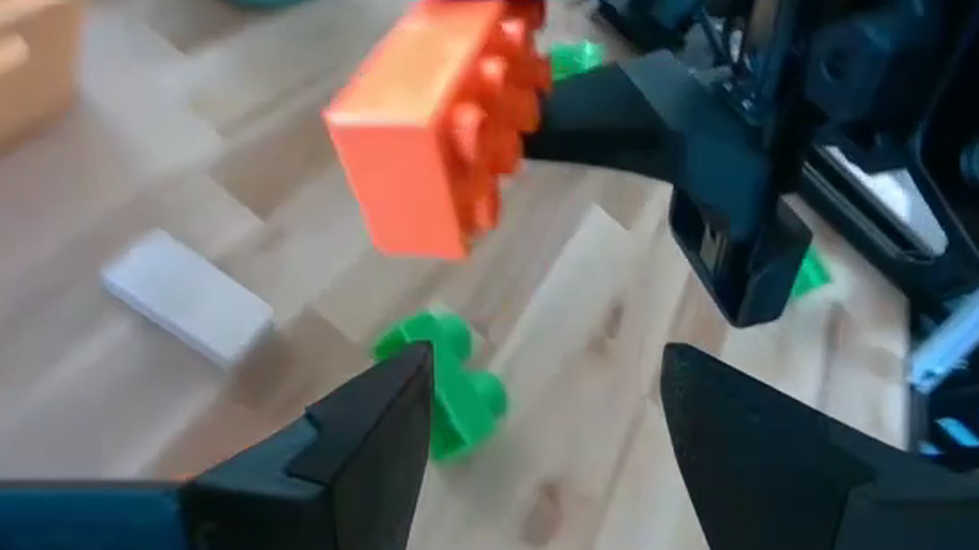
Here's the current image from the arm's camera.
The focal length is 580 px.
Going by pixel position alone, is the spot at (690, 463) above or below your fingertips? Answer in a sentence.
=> In the picture, the spot at (690, 463) is below the fingertips.
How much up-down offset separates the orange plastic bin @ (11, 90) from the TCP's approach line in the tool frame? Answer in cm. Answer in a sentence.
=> In the gripper's frame, the orange plastic bin sits relative to its pointing line, up or down, at 4.6 centimeters up.
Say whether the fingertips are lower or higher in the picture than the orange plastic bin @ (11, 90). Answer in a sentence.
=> The fingertips are lower in the picture.
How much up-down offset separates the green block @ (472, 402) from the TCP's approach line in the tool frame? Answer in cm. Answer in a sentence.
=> In the gripper's frame, the green block @ (472, 402) sits relative to its pointing line, up or down, at 8.6 centimeters down.
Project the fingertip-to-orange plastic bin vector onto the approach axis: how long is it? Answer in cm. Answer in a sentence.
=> The approach depth from the fingertips to the orange plastic bin is about 12.4 centimeters.
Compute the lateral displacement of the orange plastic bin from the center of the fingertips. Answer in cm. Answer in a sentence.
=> The lateral offset of the orange plastic bin from the gripper fingertips is 19.3 centimeters left.
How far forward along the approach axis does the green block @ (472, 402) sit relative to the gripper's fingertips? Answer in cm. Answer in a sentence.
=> Only counting the approach direction, the green block @ (472, 402) is forward of the fingertip plane by 12.3 centimeters.
